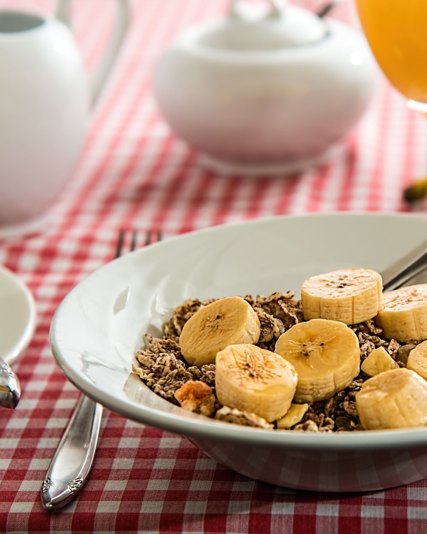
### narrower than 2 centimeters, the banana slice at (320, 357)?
no

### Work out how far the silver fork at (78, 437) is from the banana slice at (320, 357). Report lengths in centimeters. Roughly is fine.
The distance is about 11 centimeters.

